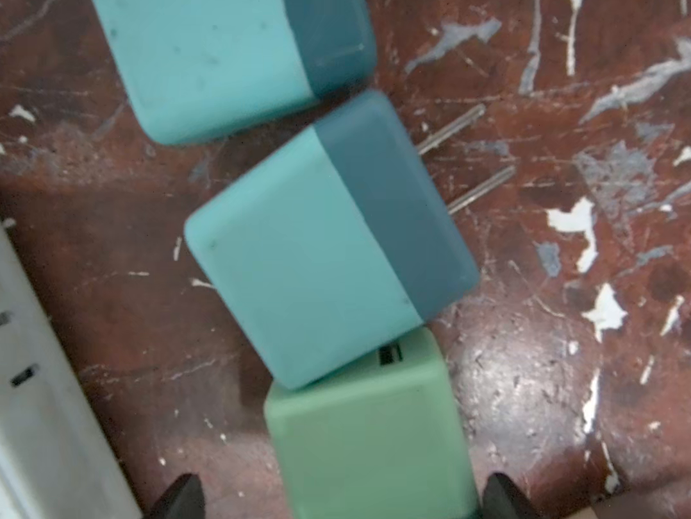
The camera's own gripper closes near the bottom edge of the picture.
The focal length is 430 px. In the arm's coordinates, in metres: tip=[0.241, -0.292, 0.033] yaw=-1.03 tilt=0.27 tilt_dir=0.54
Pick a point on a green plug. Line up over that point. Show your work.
Green plug: pixel (369, 457)
Going straight down, the gripper lands at: (343, 497)
Error right in the image ≈ 0.006 m
Error up in the image ≈ 0.010 m
Image right, in the arm's axes = (cos(yaw), sin(yaw)) = (cos(-1.03), sin(-1.03)) = (0.515, -0.857)
Image up, in the arm's axes = (-sin(yaw), cos(yaw)) = (0.857, 0.515)
Move = error right × image right + error up × image up = 0.006 × (0.515, -0.857) + 0.010 × (0.857, 0.515) = (0.012, 0.000) m
New position = tip + move = (0.241, -0.292) + (0.012, 0.000) = (0.253, -0.292) m
Length of the move = √(0.012² + 0.000²) = 0.012 m
Already lined up (within 0.02 m)? 0.012 < 0.02, so yes
